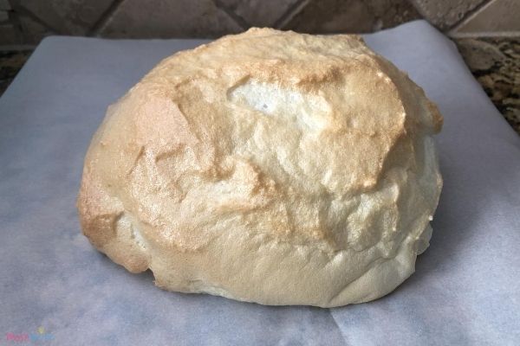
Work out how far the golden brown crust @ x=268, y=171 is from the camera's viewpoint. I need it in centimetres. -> 40.4cm
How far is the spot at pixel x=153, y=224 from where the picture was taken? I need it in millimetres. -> 412mm
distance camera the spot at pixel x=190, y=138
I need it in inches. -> 16.1in
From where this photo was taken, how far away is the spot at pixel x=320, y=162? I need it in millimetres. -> 408mm
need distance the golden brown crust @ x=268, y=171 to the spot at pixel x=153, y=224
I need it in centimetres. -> 6.7cm
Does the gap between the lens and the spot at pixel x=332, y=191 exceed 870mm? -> No
